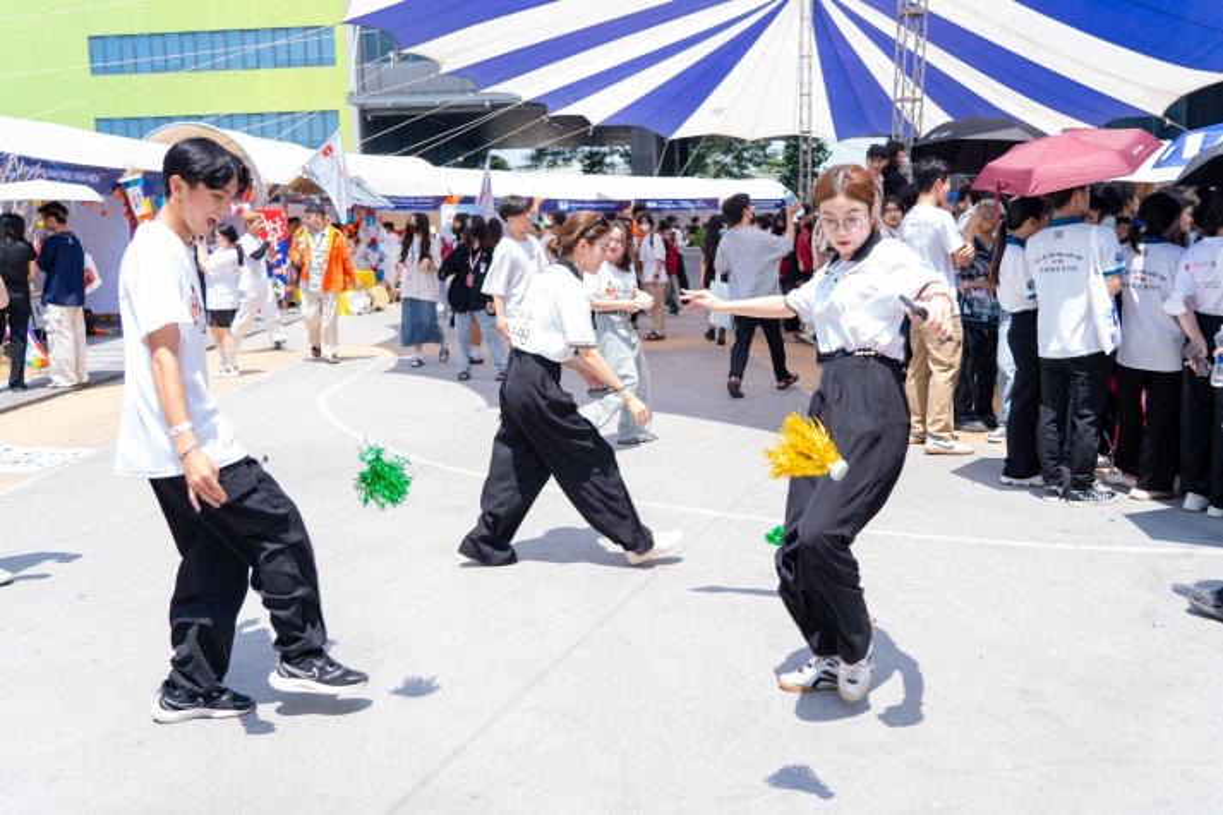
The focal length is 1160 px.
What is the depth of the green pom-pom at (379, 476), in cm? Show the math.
Edges: (380, 445), (381, 509)
Real size ~ 24.3 cm
Apparent size = sqrt((381 - 380)**2 + (509 - 445)**2) = 64 px
Distance = focal length * real size / apparent size = 1160 * 24.3 / 64 = 440.4 cm
